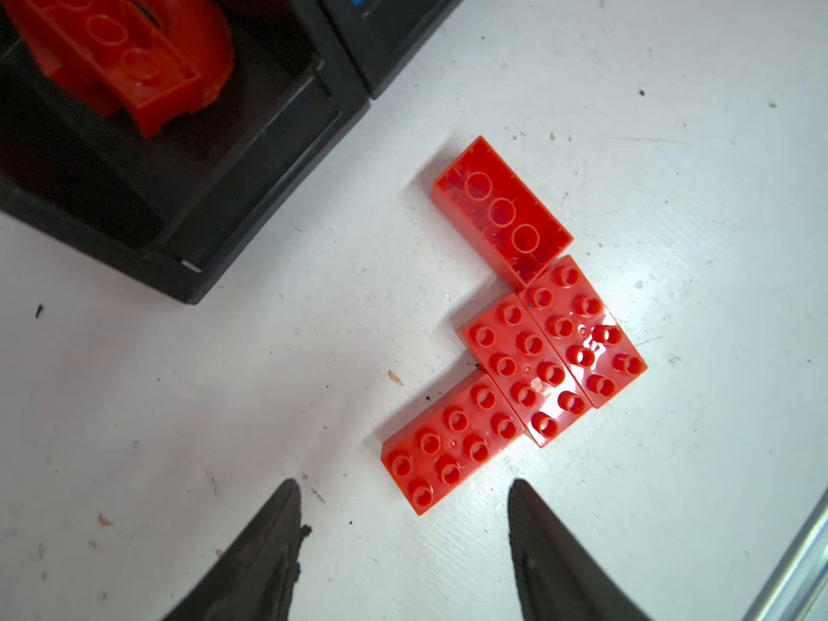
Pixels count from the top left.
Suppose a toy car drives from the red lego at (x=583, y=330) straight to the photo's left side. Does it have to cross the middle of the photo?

yes

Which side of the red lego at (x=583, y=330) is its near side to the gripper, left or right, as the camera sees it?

left

